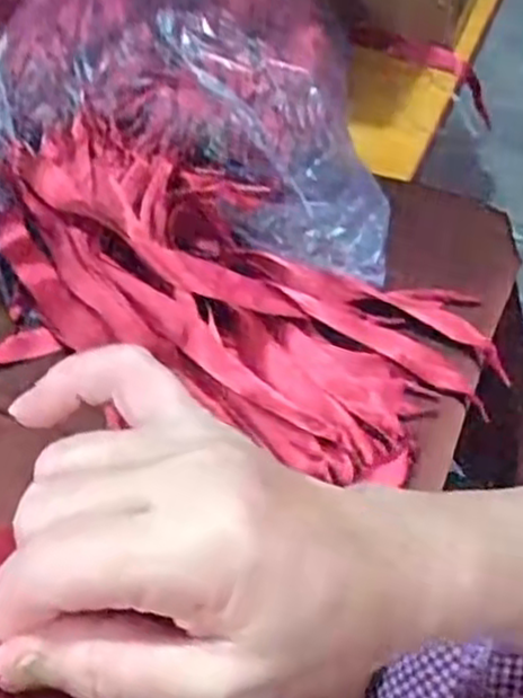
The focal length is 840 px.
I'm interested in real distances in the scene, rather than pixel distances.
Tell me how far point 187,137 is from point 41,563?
0.445m

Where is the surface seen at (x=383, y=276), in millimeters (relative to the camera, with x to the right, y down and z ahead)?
(77, -45, 529)

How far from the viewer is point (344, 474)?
1.422 feet

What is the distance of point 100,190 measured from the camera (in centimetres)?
55.1

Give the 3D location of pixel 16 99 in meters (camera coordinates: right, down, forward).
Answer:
(-0.174, -0.177, 0.621)

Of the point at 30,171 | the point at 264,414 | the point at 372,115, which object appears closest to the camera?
the point at 264,414

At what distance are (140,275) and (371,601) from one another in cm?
31.9

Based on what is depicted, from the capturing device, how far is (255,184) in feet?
1.837

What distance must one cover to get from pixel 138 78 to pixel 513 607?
0.453 meters

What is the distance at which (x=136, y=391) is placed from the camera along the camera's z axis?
247 millimetres

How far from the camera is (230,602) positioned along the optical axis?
20.2 centimetres

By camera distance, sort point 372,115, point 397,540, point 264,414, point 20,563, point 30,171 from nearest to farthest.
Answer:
point 20,563, point 397,540, point 264,414, point 30,171, point 372,115

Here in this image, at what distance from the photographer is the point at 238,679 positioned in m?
0.206

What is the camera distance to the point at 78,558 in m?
0.198

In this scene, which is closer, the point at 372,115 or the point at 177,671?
the point at 177,671

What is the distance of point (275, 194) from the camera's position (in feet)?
1.819

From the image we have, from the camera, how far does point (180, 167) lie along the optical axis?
55.6 cm

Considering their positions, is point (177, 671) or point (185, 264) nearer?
point (177, 671)

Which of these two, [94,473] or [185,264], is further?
[185,264]

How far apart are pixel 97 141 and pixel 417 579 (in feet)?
1.374

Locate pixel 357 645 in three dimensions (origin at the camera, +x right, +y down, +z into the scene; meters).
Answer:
(0.026, 0.080, 0.221)

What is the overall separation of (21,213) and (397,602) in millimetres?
407

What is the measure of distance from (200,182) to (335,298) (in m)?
0.120
